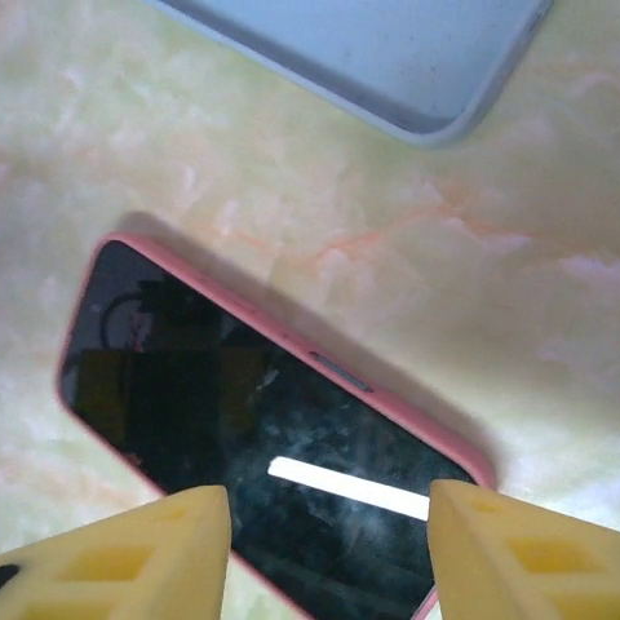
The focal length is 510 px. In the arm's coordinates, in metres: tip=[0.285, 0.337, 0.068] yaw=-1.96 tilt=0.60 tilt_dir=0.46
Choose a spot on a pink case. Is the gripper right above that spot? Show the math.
Pink case: at (441, 438)
Spot straight below the gripper: (405, 439)
Gap right in the image ~ 0.009 m
Gap up in the image ~ 0.001 m
Image right, in the arm's axes = (cos(yaw), sin(yaw)) = (cos(-1.96), sin(-1.96)) = (-0.379, -0.925)
Image up, in the arm's axes = (-sin(yaw), cos(yaw)) = (0.925, -0.379)
Move = gap right * image right + gap up * image up = 0.009 * (-0.379, -0.925) + 0.001 * (0.925, -0.379) = (-0.002, -0.009) m
New position = tip + move = (0.285, 0.337) + (-0.002, -0.009) = (0.283, 0.328) m
Length of the move = sqrt((-0.002)**2 + (-0.009)**2) = 0.009 m
Lined up (within 0.02 m)? 0.009 < 0.02, so yes
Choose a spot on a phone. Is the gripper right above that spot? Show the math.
Phone: at (196, 386)
Spot straight below the gripper: (405, 439)
Gap right in the image ~ -0.067 m
Gap up in the image ~ 0.010 m
Image right, in the arm's axes = (cos(yaw), sin(yaw)) = (cos(-1.96), sin(-1.96)) = (-0.379, -0.925)
Image up, in the arm's axes = (-sin(yaw), cos(yaw)) = (0.925, -0.379)
Move = gap right * image right + gap up * image up = -0.067 * (-0.379, -0.925) + 0.010 * (0.925, -0.379) = (0.035, 0.058) m
New position = tip + move = (0.285, 0.337) + (0.035, 0.058) = (0.320, 0.395) m
Length of the move = sqrt(0.035**2 + 0.058**2) = 0.068 m
Lined up (within 0.02 m)? 0.068 >= 0.02, so no
